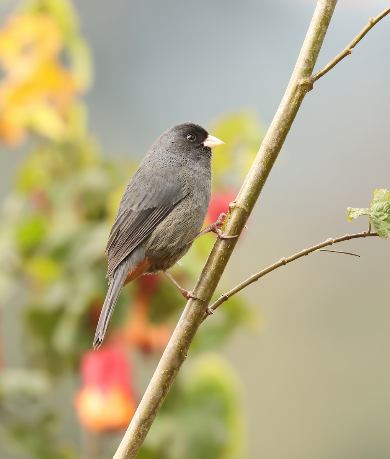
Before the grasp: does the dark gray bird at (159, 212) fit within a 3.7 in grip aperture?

yep

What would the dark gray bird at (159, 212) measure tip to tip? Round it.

approx. 0.13 m

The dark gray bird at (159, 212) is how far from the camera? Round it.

approx. 0.39 m

